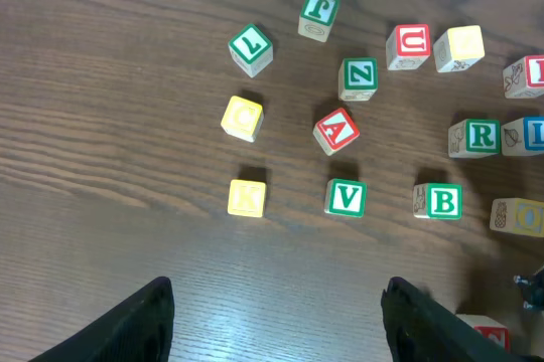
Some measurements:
Tracing a straight line with your finger from the yellow cube at 243,120 toward the small wooden cube at 518,215, do you move right or left?
1. right 2. left

1

If the arm must stay on the far side of the red-lettered cube at 336,132 from the yellow cube at 243,120, which side of the red-lettered cube at 336,132 should it be on, left or right?
1. right 2. left

1

In an unmirrored copy of the camera image, which side of the yellow block at 247,194 would the small wooden cube at 518,215 appear on: right or left?
1. left 2. right

2

Would moving the gripper left in the camera's view bring it closer to the red-lettered cube at 336,132?
1. yes 2. no

2

